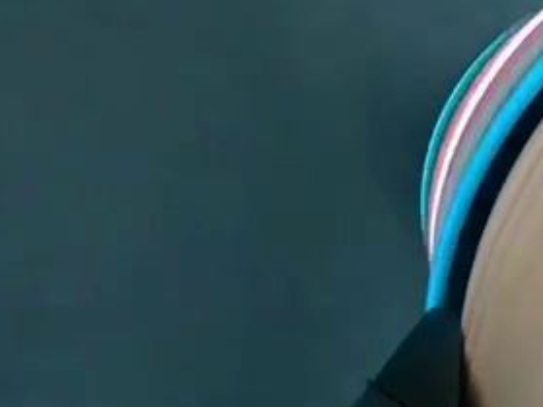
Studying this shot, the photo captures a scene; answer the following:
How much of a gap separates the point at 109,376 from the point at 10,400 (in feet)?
0.186

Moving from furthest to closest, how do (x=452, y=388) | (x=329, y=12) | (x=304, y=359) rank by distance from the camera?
(x=304, y=359)
(x=329, y=12)
(x=452, y=388)

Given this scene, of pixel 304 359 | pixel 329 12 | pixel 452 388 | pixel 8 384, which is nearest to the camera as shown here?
pixel 452 388

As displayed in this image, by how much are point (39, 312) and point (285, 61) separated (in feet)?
0.593

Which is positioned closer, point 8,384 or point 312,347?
point 312,347

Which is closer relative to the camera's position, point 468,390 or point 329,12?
point 468,390

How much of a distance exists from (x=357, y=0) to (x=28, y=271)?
213 mm

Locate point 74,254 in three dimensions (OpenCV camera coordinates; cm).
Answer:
(-9.6, 2.6, 34.0)

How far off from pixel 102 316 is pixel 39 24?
145 mm

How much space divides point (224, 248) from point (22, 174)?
106 mm

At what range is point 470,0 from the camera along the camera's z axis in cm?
27.9

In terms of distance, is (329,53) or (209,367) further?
(209,367)

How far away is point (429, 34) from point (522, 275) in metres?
0.230

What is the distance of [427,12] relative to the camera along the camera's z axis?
0.284 metres

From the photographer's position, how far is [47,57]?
32.6cm

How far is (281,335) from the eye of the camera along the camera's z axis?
1.063 ft

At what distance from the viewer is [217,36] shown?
1.006ft

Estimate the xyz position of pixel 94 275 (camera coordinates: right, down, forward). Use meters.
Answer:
(-0.086, 0.037, 0.340)

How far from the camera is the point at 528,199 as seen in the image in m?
0.085

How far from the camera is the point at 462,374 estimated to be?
7.7 centimetres

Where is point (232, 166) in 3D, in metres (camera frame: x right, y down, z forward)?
(-0.017, -0.018, 0.315)

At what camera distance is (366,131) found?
29.8cm

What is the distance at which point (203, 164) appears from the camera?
1.043 ft
